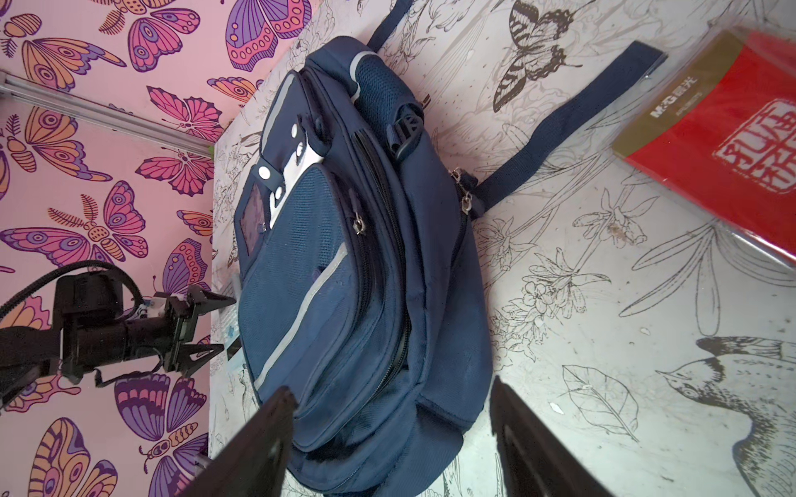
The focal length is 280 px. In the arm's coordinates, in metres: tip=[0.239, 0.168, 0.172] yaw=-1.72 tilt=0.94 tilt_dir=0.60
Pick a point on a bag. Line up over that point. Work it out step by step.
Bag: pixel (363, 309)
Going straight down, the gripper lands at: (533, 339)
Error right in the image ≈ -0.072 m
Error up in the image ≈ 0.024 m
Image right, in the arm's axes = (cos(yaw), sin(yaw)) = (cos(-1.72), sin(-1.72)) = (-0.149, -0.989)
Image up, in the arm's axes = (-sin(yaw), cos(yaw)) = (0.989, -0.149)
Move = error right * image right + error up * image up = -0.072 * (-0.149, -0.989) + 0.024 * (0.989, -0.149) = (0.034, 0.068) m
Goal = tip + move = (0.239, 0.168) + (0.034, 0.068) = (0.273, 0.236) m
Distance to move = sqrt(0.034^2 + 0.068^2) = 0.076 m
Lined up already (within 0.02 m)? 0.076 >= 0.02, so no
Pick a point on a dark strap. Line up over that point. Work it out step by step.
Dark strap: pixel (642, 57)
Going straight down, the gripper lands at: (533, 339)
Error right in the image ≈ 0.083 m
Error up in the image ≈ 0.177 m
Image right, in the arm's axes = (cos(yaw), sin(yaw)) = (cos(-1.72), sin(-1.72)) = (-0.149, -0.989)
Image up, in the arm's axes = (-sin(yaw), cos(yaw)) = (0.989, -0.149)
Move = error right * image right + error up * image up = 0.083 * (-0.149, -0.989) + 0.177 * (0.989, -0.149) = (0.163, -0.108) m
Goal = tip + move = (0.239, 0.168) + (0.163, -0.108) = (0.402, 0.060) m
Distance to move = sqrt(0.163^2 + (-0.108)^2) = 0.196 m
Lined up already (within 0.02 m)? 0.196 >= 0.02, so no
